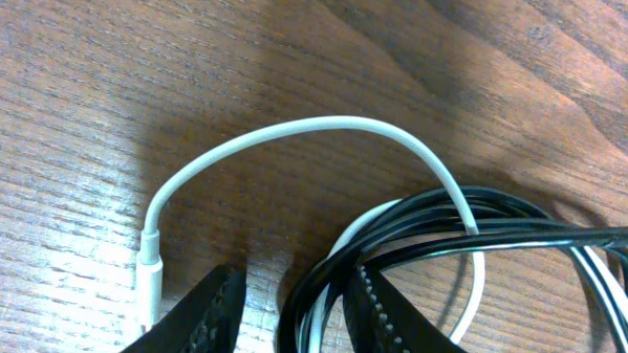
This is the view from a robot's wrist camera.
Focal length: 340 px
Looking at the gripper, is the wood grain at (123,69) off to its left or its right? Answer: Left, that's it.
